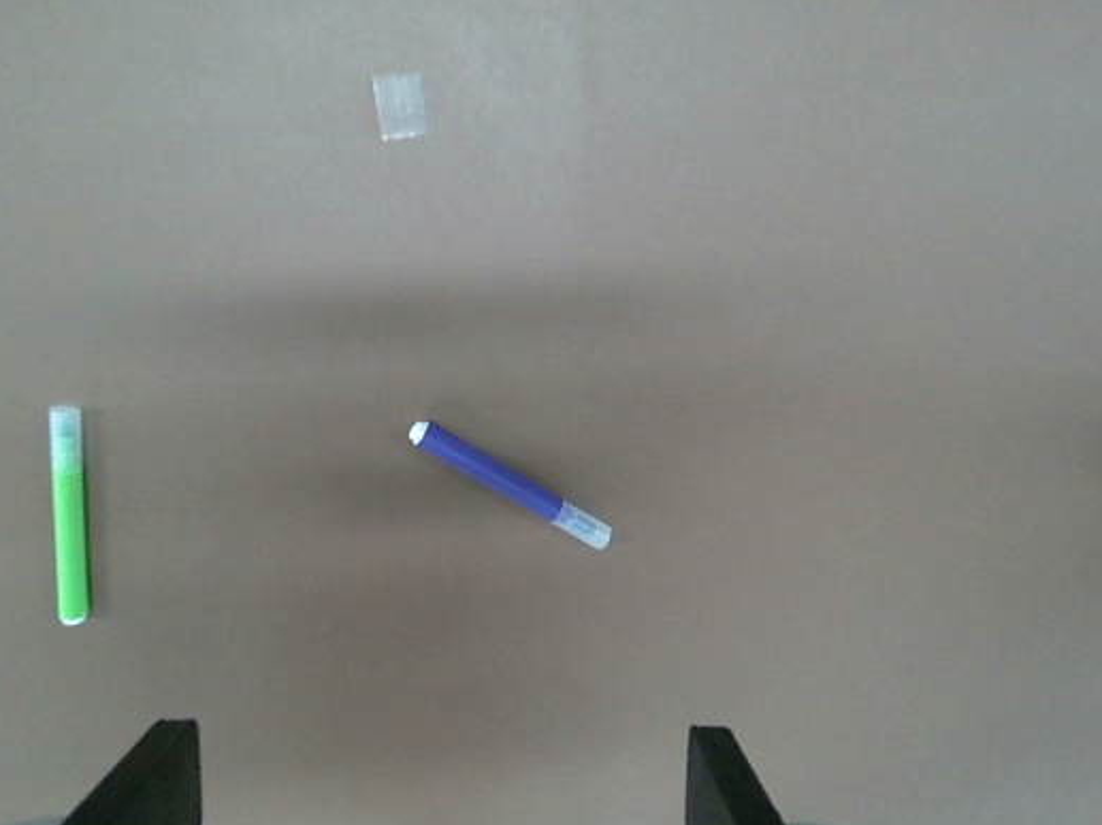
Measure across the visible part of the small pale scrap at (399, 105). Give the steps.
Actual size ≈ 3.0 cm
Endpoints: (396, 73), (403, 136)
Apparent size = √((403 − 396)² + (136 − 73)²) = 63 px
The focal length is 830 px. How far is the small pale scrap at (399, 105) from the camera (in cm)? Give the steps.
Depth = focal length × actual size / apparent size = 830 × 3.0 / 63 = 39.5 cm
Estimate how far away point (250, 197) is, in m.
0.422
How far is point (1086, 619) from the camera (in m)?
0.535
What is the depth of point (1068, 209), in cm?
45.0
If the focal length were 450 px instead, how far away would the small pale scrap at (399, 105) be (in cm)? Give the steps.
Depth = focal length × actual size / apparent size = 450 × 3.0 / 63 = 21.4 cm
